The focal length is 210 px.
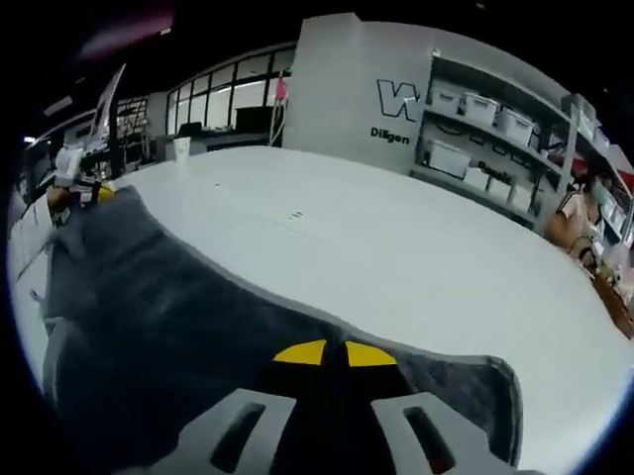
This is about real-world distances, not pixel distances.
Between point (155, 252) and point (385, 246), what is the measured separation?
25.6 cm

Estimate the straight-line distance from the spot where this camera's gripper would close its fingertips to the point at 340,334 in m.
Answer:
0.004

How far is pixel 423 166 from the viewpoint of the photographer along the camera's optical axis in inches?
65.75

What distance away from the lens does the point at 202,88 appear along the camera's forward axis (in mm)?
3361

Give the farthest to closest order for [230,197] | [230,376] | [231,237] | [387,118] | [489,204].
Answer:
[387,118] > [489,204] > [230,197] > [231,237] > [230,376]

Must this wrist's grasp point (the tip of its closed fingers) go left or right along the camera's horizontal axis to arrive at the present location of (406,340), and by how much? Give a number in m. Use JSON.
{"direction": "right", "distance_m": 0.044}

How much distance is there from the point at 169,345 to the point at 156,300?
0.04m

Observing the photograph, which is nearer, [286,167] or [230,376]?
[230,376]

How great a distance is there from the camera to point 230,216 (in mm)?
254

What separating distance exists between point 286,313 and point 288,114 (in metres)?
2.87

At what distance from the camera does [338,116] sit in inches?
87.35

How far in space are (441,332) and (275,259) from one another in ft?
0.52

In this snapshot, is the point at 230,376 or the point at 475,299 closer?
the point at 230,376

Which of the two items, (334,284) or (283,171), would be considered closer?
(334,284)

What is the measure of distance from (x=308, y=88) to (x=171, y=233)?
108.03 inches

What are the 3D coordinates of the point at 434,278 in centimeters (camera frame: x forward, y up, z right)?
(19.9, -3.4, 11.2)

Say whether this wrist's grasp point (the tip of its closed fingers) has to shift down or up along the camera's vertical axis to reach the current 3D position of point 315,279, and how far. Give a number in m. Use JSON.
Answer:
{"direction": "up", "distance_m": 0.027}

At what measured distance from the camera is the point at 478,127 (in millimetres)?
1161

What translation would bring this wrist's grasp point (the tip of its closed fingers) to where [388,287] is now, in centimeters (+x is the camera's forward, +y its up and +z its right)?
(5.2, 1.9, 4.3)

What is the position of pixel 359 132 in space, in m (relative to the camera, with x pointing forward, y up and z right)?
(2.221, 1.360, 0.373)

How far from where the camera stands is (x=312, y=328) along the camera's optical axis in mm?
129

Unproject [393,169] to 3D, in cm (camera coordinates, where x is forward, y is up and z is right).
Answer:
(223.4, 88.5, 76.2)

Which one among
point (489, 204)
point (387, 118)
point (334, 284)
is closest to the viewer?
point (334, 284)

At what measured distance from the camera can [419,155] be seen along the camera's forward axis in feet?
6.07

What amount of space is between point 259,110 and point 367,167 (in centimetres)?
304.8

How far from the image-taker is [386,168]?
89.33 inches

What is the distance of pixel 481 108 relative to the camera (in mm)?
1061
